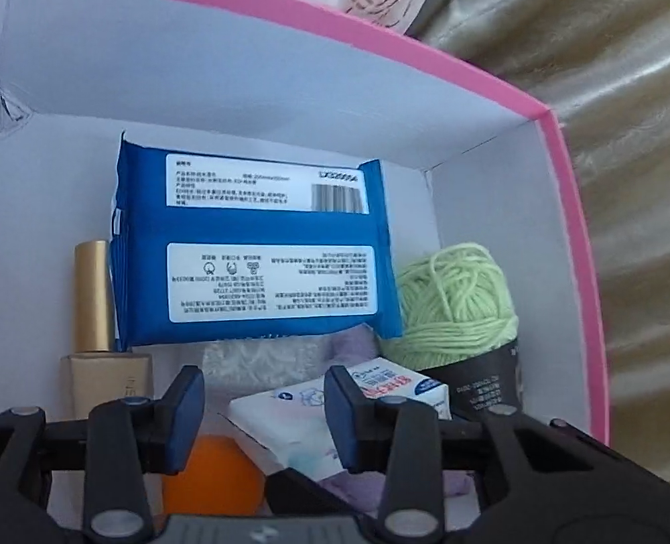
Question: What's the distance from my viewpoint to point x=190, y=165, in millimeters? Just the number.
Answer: 190

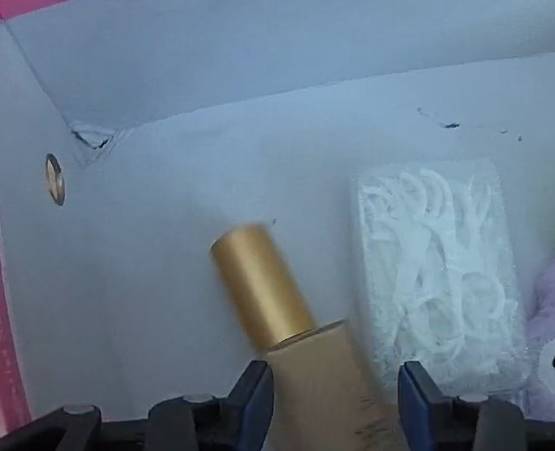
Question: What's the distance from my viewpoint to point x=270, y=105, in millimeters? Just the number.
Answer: 235

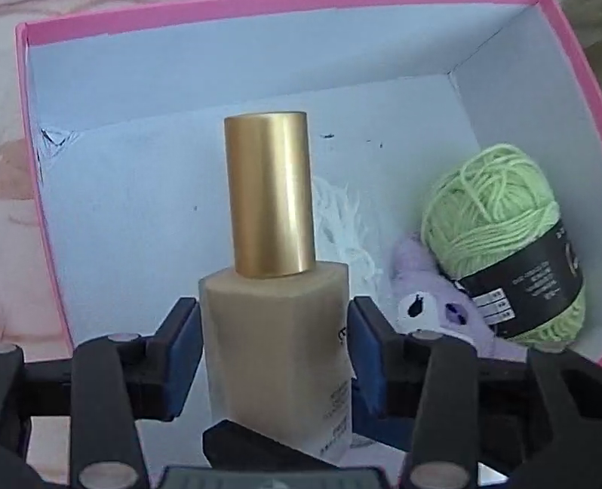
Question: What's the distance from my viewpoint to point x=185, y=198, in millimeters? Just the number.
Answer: 297

